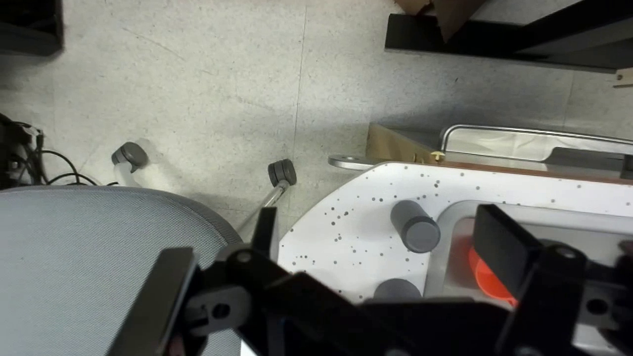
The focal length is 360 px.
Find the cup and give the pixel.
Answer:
(489, 280)

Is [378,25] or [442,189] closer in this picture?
[442,189]

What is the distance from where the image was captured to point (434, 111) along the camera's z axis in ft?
2.678

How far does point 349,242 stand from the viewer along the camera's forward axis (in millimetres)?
322

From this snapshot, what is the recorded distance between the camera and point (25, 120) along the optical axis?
916mm

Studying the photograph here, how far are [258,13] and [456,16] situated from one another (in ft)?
1.382

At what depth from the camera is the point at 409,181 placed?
306 mm

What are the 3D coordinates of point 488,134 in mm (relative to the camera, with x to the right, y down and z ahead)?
(197, -50, 415)

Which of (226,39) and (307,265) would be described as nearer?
(307,265)

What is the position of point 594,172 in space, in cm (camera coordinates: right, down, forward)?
(30.9, -0.6, 40.3)

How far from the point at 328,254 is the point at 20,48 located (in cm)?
86.3

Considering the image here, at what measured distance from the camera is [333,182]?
87.4 cm

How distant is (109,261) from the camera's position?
445 millimetres

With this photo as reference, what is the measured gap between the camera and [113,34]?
857 mm

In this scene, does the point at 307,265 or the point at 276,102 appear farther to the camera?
the point at 276,102

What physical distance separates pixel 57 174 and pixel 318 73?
723mm

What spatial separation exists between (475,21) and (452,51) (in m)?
0.078

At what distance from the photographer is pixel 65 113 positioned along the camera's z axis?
907 mm
